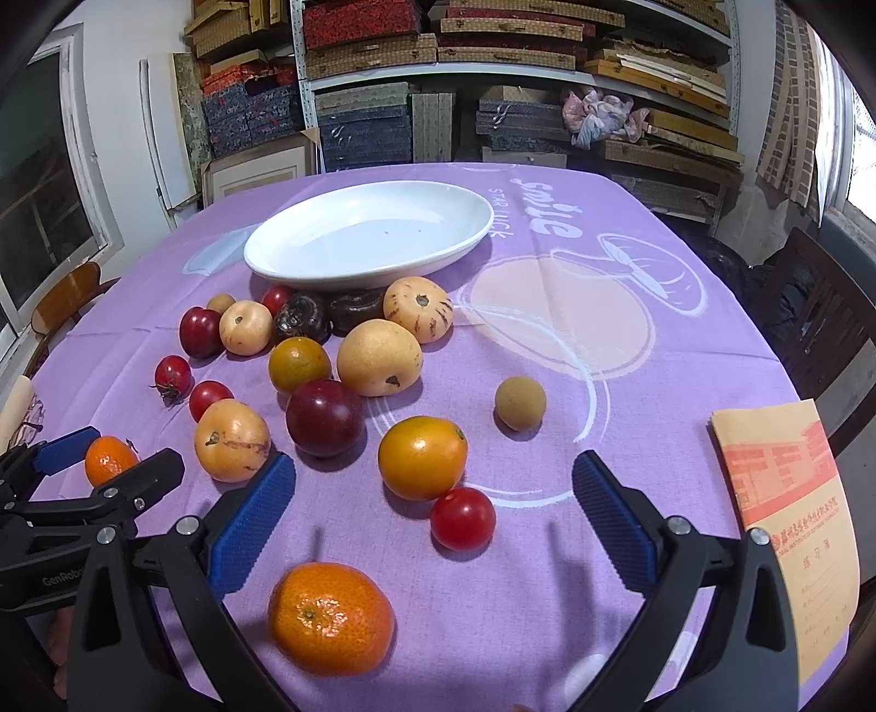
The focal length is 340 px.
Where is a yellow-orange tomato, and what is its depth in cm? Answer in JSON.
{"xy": [424, 451], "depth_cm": 13.5}
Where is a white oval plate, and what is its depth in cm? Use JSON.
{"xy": [366, 236], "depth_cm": 34.5}
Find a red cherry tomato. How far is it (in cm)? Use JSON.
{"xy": [464, 515], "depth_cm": 12.4}
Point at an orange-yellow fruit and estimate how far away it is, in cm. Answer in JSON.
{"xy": [329, 616], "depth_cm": 8.2}
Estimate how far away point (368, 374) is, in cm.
17.2
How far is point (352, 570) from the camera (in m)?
0.10
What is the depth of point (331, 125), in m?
1.14
